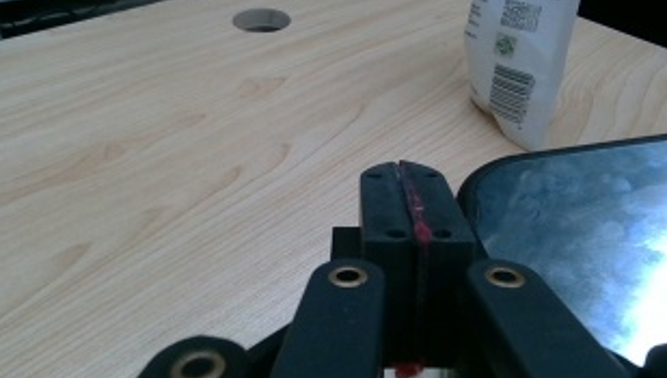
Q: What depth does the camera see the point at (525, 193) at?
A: 10.9 centimeters.
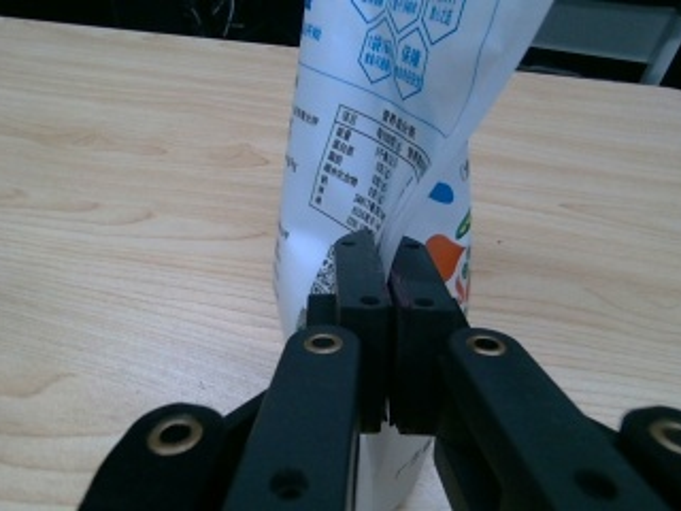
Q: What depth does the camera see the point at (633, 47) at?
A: 131.8 centimeters.
